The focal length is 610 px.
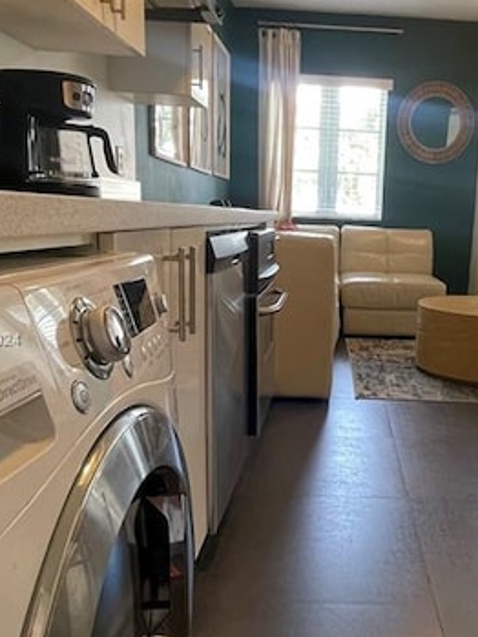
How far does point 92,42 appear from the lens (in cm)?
199

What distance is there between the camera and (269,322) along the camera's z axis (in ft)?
8.39

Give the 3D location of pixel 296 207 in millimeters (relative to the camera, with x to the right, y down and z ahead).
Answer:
(591, -1021, 5712)

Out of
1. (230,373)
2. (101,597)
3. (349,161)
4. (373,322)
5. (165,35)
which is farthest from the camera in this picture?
(349,161)

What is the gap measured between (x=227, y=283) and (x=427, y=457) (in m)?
1.23

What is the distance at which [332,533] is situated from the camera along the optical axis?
1839 millimetres

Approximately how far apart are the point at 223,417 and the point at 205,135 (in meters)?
2.95

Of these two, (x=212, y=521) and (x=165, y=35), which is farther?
(x=165, y=35)

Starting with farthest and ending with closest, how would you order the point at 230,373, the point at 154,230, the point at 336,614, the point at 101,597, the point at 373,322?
the point at 373,322, the point at 230,373, the point at 336,614, the point at 154,230, the point at 101,597

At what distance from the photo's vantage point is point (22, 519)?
1.51 feet

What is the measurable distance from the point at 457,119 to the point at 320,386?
3.51m

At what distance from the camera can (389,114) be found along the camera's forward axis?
5408 mm

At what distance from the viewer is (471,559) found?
1.65 meters

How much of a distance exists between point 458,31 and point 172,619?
5.67 metres

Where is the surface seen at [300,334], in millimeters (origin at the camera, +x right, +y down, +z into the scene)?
(326, 83, 2983)

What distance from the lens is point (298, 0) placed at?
17.0 ft

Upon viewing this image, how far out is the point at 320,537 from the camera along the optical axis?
1.82 m

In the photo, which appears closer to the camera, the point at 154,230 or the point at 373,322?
the point at 154,230

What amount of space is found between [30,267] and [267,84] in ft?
16.9

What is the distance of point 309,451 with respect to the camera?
8.12ft

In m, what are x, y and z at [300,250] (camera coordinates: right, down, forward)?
(0.31, -0.31, 2.87)

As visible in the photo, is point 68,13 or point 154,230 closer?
point 154,230

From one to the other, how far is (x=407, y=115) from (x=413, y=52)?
54cm
